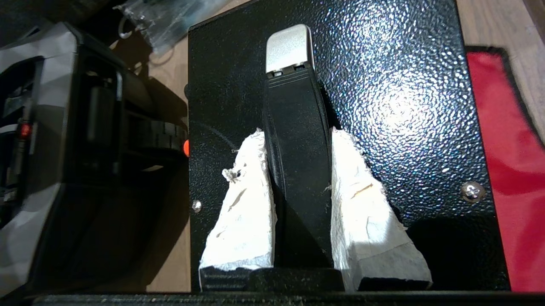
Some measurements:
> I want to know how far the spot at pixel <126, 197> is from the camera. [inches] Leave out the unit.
17.5
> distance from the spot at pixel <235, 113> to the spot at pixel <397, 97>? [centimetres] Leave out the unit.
8.2
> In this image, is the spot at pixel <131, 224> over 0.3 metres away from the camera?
Yes.
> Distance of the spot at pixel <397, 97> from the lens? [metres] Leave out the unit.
0.123
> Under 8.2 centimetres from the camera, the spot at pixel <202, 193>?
No.
